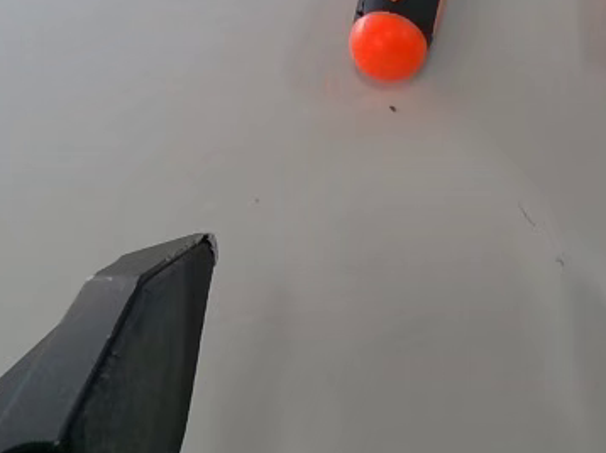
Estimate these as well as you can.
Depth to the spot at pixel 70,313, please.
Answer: about 76 millimetres
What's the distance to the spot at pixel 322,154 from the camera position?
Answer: about 178 millimetres
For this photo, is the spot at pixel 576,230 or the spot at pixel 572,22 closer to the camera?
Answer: the spot at pixel 576,230
